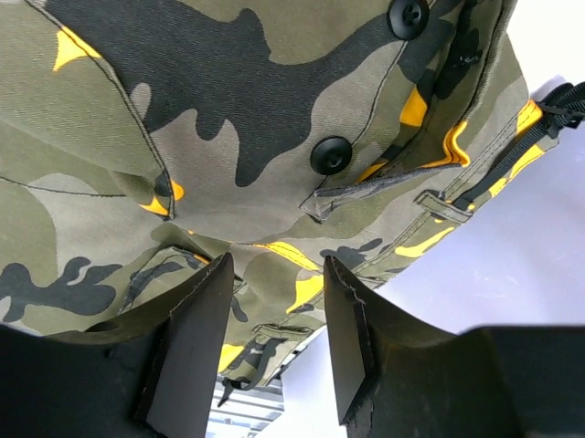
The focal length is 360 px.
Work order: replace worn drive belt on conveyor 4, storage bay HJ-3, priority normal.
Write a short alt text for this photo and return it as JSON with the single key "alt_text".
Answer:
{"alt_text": "Camouflage garment with dark buttons on a pale surface, seen above two black gripper fingers"}
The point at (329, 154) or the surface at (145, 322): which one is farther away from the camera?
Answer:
point at (329, 154)
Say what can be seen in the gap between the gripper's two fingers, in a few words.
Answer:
Patterned camouflage fabric
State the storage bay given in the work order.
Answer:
HJ-3
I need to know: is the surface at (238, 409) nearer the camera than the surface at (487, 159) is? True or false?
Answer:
False.
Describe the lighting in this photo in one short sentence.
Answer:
The scene is brightly lit, with the pale surface at the right looking almost white.
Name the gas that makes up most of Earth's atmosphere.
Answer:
Nitrogen
